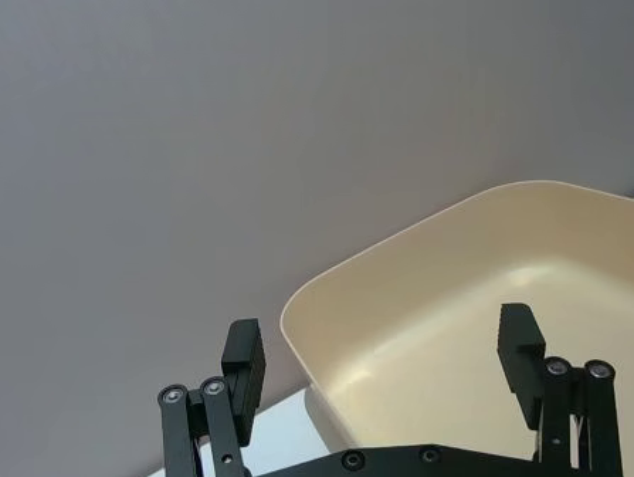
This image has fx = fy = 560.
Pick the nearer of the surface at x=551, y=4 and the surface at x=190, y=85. The surface at x=190, y=85.
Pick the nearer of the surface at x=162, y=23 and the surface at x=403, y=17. The surface at x=162, y=23.
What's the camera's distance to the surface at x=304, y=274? 40.5 cm.
